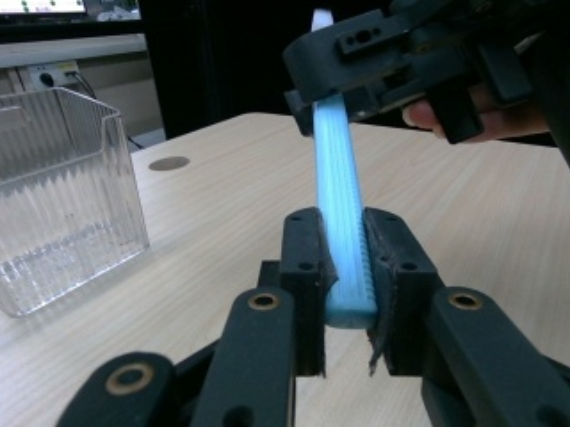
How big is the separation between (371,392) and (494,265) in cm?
13.5

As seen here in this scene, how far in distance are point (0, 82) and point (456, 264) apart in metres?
1.594

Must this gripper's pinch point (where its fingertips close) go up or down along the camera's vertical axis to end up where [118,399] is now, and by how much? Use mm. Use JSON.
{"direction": "down", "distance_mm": 17}

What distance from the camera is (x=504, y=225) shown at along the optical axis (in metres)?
0.297

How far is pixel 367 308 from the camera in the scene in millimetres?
83

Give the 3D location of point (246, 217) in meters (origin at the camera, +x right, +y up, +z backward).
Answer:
(-0.033, -0.004, -0.343)

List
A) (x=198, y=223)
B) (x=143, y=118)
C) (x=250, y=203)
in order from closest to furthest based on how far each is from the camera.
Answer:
1. (x=198, y=223)
2. (x=250, y=203)
3. (x=143, y=118)

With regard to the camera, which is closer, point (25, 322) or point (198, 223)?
point (25, 322)

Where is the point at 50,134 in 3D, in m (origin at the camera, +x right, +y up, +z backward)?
(-0.180, 0.061, -0.309)

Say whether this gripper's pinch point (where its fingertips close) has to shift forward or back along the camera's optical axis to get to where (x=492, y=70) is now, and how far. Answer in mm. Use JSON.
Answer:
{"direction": "forward", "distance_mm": 28}

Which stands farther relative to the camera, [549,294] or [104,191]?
[104,191]

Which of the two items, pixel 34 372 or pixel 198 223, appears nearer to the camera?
pixel 34 372

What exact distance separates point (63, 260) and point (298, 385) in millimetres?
172

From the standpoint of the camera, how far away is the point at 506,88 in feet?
0.457

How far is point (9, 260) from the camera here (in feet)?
0.761

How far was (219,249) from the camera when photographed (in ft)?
0.981

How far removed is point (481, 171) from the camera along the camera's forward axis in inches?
15.38

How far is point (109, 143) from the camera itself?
259 millimetres

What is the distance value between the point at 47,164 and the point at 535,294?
361 mm

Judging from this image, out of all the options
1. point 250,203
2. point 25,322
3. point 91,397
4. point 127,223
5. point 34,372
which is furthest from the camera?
point 250,203

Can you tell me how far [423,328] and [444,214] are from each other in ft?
0.877

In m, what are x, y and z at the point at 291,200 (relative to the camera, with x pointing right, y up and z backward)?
(0.007, 0.013, -0.367)

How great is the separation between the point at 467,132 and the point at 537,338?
0.116 m

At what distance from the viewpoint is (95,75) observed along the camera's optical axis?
1594 millimetres

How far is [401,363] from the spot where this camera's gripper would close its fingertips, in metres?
0.042

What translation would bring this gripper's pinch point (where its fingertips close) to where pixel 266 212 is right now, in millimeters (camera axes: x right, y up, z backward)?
(-33, 8, -234)

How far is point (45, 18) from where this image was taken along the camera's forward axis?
5.433ft
